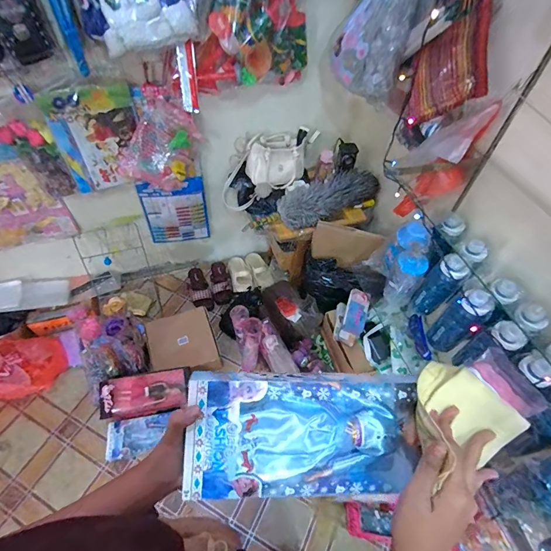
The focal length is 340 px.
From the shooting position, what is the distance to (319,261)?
126.7cm

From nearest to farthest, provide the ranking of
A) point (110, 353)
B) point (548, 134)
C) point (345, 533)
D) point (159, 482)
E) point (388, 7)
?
point (159, 482)
point (548, 134)
point (388, 7)
point (345, 533)
point (110, 353)

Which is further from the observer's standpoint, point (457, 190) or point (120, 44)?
point (457, 190)

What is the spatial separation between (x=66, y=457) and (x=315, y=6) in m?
1.734

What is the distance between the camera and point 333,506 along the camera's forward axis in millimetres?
1176

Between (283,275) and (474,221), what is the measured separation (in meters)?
0.835

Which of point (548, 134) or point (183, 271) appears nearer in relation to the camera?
point (548, 134)

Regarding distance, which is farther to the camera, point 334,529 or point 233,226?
point 233,226

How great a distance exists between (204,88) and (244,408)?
0.903m

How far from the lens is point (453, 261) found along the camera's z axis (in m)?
0.815

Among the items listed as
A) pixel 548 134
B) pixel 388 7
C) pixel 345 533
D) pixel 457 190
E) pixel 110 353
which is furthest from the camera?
pixel 110 353

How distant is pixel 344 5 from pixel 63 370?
1695 millimetres

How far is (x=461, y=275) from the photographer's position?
0.831 m

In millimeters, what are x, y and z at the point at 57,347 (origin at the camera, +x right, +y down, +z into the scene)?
(-911, 302, 1439)

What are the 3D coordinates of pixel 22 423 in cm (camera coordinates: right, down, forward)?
(-97.0, 56.8, 132.0)

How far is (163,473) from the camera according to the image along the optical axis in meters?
0.365

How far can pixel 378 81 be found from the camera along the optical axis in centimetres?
91.0

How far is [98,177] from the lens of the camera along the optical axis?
3.744ft

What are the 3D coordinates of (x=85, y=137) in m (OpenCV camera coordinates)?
(-0.588, -0.427, 1.063)

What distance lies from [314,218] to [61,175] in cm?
85.5

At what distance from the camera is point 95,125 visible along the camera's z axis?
3.455 feet

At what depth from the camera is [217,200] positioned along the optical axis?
150.6 cm

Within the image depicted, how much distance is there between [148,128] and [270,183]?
46.5cm
